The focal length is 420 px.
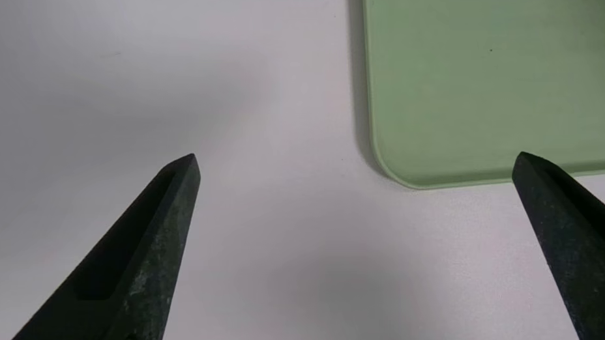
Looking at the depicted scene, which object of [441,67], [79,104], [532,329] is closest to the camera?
[79,104]

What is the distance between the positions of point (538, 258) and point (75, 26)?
1.097 feet

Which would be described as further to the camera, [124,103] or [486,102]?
[486,102]

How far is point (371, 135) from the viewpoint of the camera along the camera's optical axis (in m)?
0.27

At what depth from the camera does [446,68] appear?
271mm

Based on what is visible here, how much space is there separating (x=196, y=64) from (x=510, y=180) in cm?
21.4

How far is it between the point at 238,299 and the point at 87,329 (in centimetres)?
20.6

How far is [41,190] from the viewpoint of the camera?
0.816 ft

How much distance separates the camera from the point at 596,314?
0.08 m

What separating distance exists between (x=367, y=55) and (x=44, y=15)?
7.38 inches

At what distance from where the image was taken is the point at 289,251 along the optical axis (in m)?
0.27

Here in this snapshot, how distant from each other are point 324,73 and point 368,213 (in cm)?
9.4

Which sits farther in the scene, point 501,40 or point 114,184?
point 501,40

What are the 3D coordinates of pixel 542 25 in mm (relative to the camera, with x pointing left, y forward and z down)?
(-161, 276, -97)

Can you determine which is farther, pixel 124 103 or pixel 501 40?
pixel 501 40

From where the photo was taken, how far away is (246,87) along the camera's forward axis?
0.26 metres

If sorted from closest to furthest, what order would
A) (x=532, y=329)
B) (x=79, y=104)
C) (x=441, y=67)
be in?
(x=79, y=104)
(x=441, y=67)
(x=532, y=329)

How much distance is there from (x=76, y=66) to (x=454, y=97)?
9.11 inches

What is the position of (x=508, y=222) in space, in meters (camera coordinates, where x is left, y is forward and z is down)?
(-0.144, 0.286, 0.037)

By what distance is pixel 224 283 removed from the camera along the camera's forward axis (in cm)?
26.6

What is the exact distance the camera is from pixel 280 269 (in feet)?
0.89

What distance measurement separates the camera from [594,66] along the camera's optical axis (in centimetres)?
28.3

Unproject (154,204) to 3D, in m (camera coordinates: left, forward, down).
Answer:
(0.035, 0.100, 0.008)
